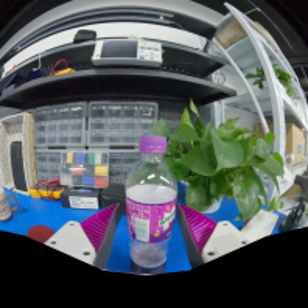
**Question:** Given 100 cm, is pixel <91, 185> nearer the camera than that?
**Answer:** Yes.

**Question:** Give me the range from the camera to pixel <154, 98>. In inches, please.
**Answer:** It's roughly 26.3 in from the lens.

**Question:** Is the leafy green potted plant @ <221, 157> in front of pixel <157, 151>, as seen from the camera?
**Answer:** No.

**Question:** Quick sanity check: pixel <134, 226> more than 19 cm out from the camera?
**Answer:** No.

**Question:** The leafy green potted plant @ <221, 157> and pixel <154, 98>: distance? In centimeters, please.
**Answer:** About 58.8 cm apart.

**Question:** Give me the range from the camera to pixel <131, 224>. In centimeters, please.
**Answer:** I'd say 14.0 cm.

